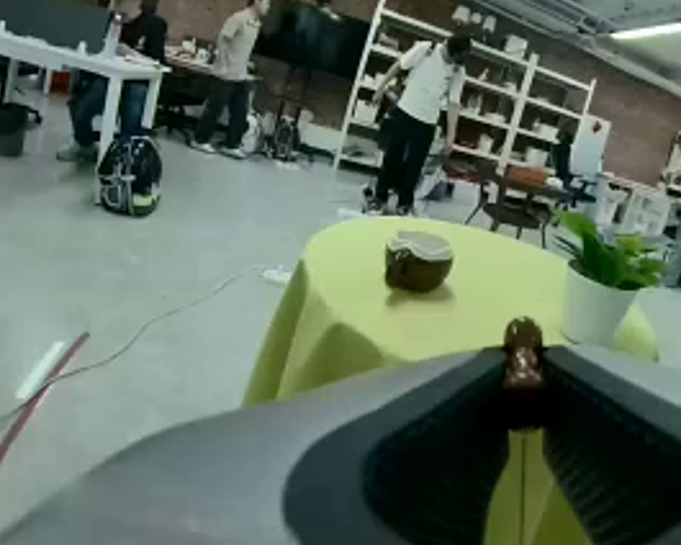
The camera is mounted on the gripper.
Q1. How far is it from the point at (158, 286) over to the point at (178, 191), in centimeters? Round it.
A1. It's about 121 centimeters.

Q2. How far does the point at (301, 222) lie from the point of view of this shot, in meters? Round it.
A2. Estimated at 2.74 meters.

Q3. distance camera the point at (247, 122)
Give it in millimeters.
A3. Roughly 4004 millimeters from the viewpoint.

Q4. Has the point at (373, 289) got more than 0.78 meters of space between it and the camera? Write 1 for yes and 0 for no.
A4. 0

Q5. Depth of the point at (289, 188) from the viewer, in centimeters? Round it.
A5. About 336 centimeters.

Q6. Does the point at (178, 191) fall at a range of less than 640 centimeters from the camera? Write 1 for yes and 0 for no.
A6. 1

